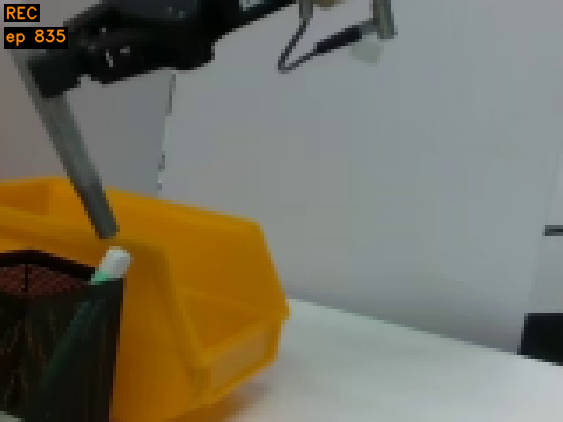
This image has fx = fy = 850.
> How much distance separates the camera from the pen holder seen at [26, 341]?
393 mm
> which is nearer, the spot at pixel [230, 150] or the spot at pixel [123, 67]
The spot at pixel [123, 67]
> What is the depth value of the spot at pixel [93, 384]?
440 mm
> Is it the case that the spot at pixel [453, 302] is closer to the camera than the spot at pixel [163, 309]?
No
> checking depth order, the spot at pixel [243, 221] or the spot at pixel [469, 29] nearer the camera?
The spot at pixel [243, 221]
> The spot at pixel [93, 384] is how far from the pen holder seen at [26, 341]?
59 mm
